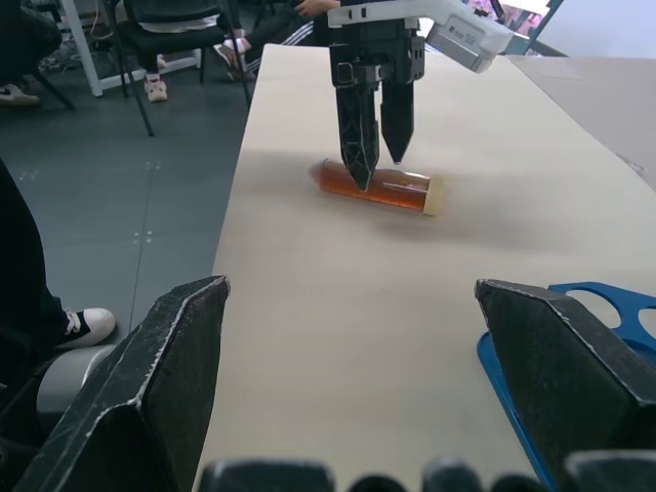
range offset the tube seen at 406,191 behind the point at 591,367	241 millimetres.
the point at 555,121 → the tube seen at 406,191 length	279 millimetres.
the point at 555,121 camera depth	463 millimetres.
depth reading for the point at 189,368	71 millimetres.
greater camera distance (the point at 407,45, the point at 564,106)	The point at 564,106.
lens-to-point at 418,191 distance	302 millimetres.
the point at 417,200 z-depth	302 millimetres.
